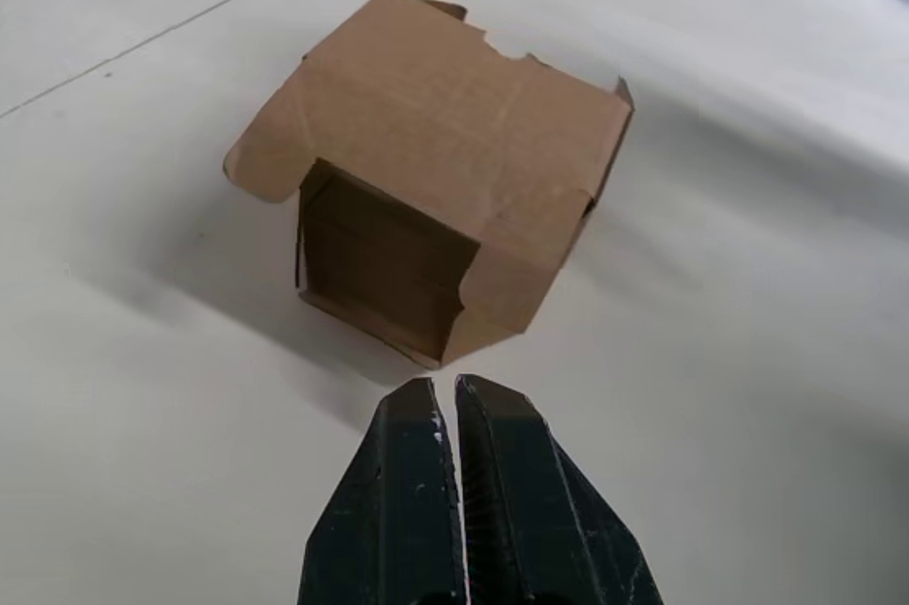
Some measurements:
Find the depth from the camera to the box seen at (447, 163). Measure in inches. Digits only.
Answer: 6.9
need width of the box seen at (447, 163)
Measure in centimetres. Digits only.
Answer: 9.1
